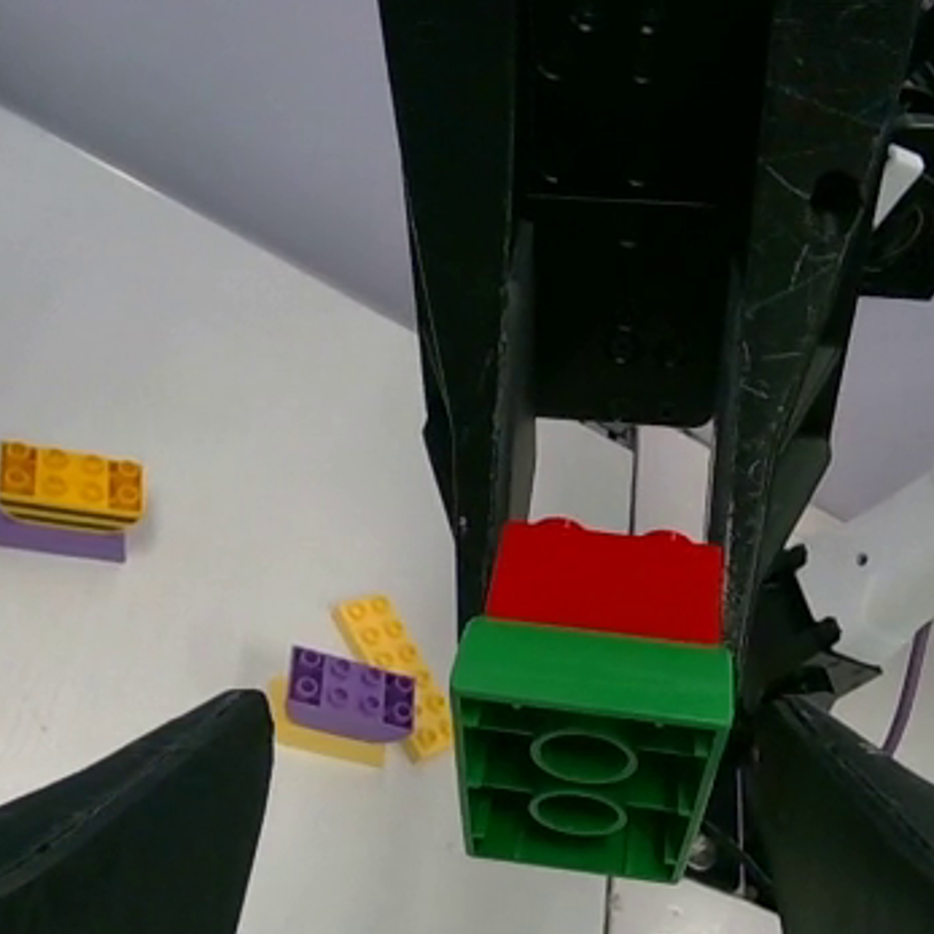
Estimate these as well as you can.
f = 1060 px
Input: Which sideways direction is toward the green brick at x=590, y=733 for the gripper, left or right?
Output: Right.
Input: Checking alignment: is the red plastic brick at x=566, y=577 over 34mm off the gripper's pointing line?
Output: Nope.
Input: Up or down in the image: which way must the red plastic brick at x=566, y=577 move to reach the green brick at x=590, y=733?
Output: Down.
